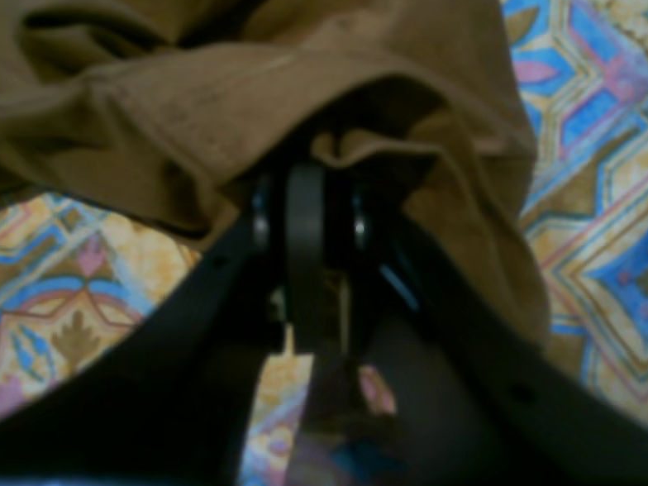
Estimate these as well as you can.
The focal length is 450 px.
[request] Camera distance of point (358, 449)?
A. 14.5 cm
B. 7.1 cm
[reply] A.
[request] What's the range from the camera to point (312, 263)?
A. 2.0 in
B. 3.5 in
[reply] B.
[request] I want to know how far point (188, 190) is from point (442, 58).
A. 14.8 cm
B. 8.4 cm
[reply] B.
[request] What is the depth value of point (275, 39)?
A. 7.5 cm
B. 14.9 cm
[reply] B.
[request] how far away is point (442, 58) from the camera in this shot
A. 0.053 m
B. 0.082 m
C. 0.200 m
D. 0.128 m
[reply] D.
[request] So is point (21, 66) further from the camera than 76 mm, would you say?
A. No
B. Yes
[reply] B.
